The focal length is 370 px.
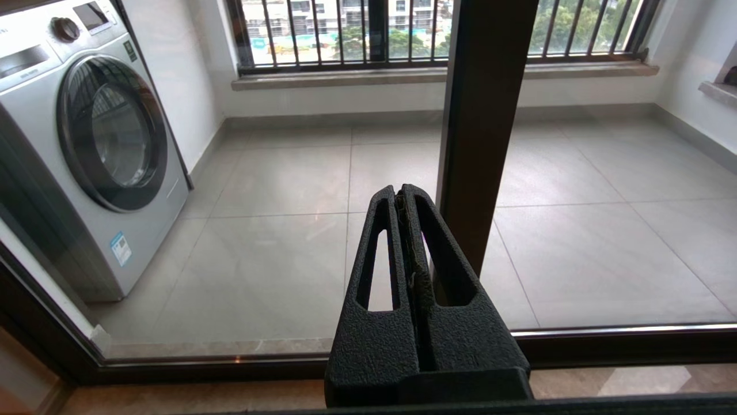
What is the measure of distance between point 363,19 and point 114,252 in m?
1.59

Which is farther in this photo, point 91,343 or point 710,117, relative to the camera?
point 710,117

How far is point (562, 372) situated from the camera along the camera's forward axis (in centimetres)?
102.3

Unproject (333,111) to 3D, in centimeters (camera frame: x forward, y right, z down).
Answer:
(212.2, -21.1, -57.3)

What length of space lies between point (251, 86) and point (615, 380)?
201.6 cm

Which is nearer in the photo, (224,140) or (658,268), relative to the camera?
(658,268)

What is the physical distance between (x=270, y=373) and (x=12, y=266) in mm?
639

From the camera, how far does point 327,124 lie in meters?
2.13

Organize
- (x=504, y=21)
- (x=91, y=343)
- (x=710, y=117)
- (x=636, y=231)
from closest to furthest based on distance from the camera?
(x=504, y=21)
(x=91, y=343)
(x=636, y=231)
(x=710, y=117)

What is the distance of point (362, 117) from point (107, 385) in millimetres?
1666

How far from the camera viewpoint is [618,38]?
2088mm

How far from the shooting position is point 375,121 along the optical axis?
213.5 cm

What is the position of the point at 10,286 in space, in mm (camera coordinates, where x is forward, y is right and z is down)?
(792, -777, 162)

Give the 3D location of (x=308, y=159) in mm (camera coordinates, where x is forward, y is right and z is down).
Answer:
(1861, -309, -258)

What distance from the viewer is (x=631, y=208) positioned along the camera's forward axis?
1537 millimetres

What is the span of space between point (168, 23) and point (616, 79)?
228.9cm

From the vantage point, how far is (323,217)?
1.55m

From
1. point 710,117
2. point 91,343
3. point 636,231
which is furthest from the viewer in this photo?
point 710,117

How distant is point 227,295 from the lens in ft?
4.14

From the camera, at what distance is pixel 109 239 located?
1.13m

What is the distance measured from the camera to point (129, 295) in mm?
1271

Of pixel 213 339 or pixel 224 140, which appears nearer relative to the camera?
pixel 213 339

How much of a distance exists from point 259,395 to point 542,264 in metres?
1.02
